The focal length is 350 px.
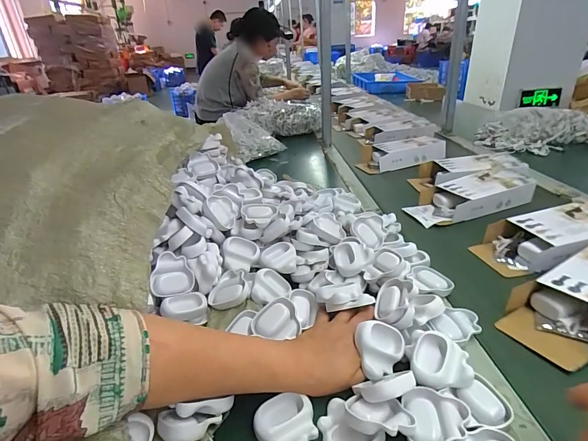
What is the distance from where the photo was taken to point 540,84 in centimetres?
223.5

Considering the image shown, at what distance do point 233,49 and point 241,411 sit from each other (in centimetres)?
177.7

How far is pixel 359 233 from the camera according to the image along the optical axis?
0.606 m

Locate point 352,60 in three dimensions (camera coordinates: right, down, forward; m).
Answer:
(0.422, -1.164, 2.575)

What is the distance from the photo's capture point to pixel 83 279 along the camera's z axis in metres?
0.387

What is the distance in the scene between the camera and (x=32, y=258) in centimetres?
38.0

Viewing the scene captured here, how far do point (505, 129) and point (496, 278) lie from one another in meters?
0.709

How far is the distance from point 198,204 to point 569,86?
2608 millimetres

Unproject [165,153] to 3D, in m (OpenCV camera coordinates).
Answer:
(-0.223, -0.116, 0.614)

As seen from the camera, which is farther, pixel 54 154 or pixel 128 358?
pixel 54 154

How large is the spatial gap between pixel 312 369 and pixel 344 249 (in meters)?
0.233

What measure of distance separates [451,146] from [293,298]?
0.897 metres

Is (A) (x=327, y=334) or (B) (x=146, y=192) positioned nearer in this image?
(A) (x=327, y=334)

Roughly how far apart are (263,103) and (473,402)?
1.522 m

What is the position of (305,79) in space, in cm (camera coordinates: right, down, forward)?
(8.3, -102.1, 256.0)

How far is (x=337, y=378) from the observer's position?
1.279 ft

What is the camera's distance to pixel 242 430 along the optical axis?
36.1cm

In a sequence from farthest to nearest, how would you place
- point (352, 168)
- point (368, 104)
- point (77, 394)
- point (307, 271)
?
point (368, 104), point (352, 168), point (307, 271), point (77, 394)

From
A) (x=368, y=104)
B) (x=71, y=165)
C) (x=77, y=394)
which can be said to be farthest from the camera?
(x=368, y=104)

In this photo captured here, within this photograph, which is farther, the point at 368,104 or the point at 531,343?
the point at 368,104

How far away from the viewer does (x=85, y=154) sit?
0.506 meters

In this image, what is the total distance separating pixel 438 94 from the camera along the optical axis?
172.4 cm

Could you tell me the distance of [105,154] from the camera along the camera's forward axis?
52.7 centimetres
